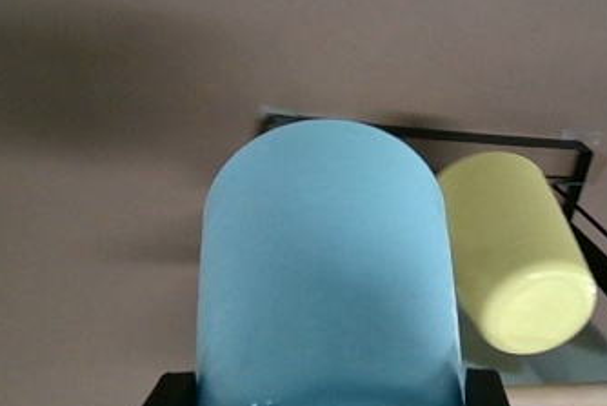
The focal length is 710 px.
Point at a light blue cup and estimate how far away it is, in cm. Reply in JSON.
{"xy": [328, 337], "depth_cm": 13.7}
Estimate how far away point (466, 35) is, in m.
0.44
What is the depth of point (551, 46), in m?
0.46
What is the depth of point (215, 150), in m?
0.42
